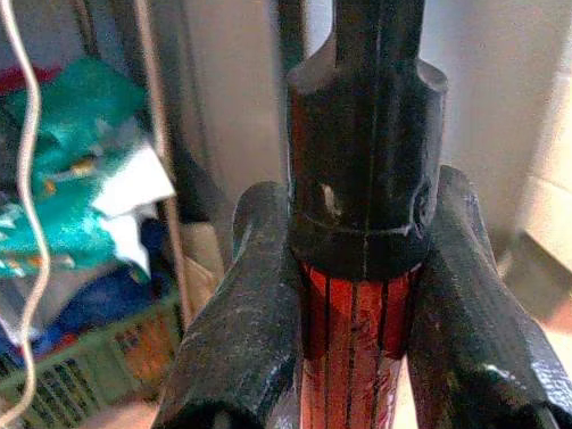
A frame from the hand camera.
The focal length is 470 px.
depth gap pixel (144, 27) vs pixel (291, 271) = 510 mm
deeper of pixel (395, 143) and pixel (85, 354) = pixel (85, 354)
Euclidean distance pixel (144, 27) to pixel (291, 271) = 590 mm
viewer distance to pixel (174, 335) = 827 mm
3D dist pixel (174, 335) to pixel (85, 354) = 153 mm
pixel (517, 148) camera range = 860 mm
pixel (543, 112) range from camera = 866 mm
